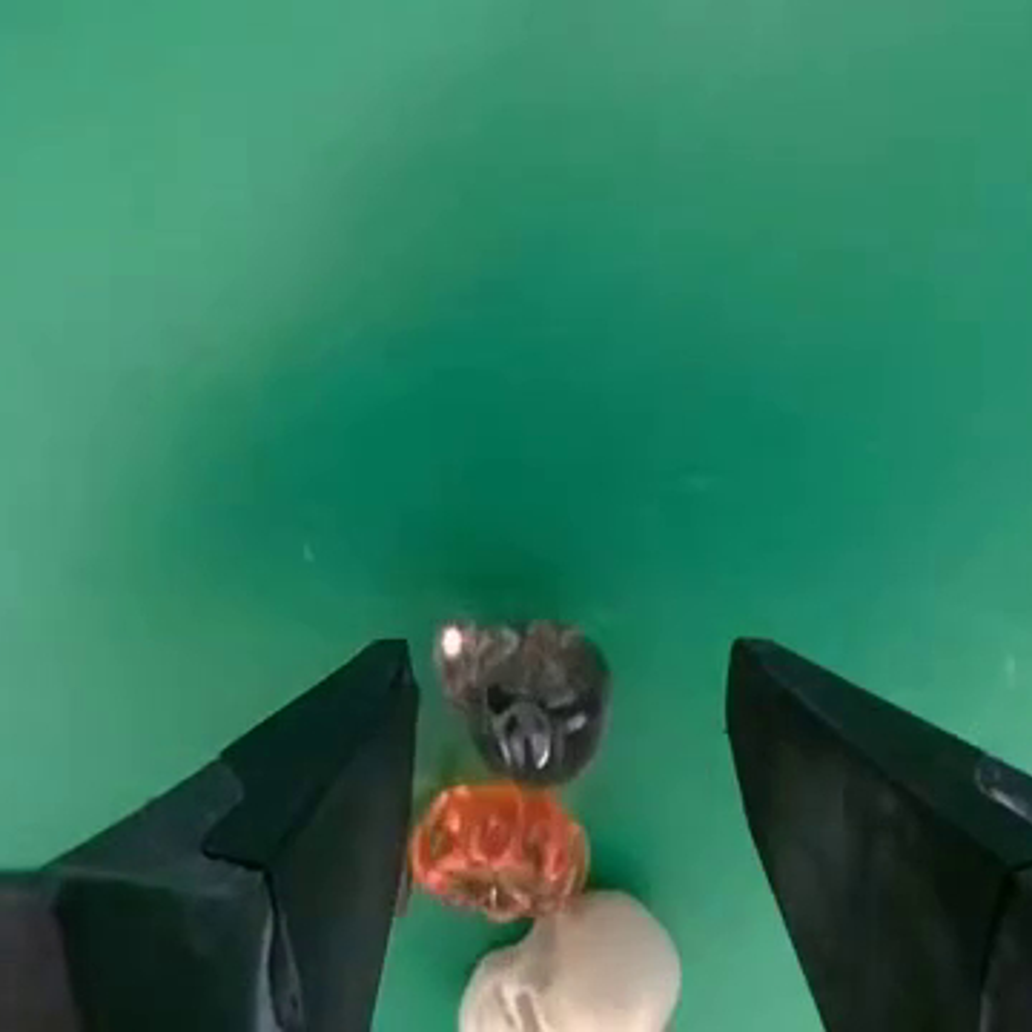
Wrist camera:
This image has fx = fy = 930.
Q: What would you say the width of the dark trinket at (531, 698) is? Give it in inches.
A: 0.8 in
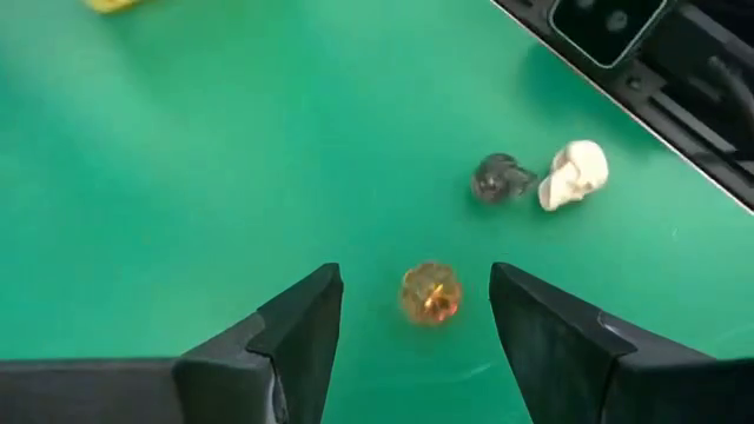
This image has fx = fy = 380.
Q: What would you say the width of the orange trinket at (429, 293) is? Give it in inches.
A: 0.9 in
